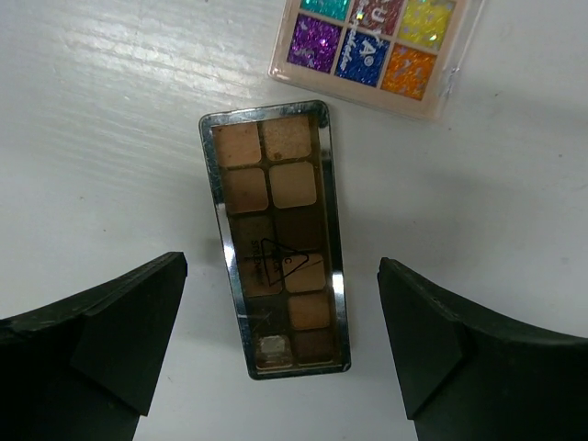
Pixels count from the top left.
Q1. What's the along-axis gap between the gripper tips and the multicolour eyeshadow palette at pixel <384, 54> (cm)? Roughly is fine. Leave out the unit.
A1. 6

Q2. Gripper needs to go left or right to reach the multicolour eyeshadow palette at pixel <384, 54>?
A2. right

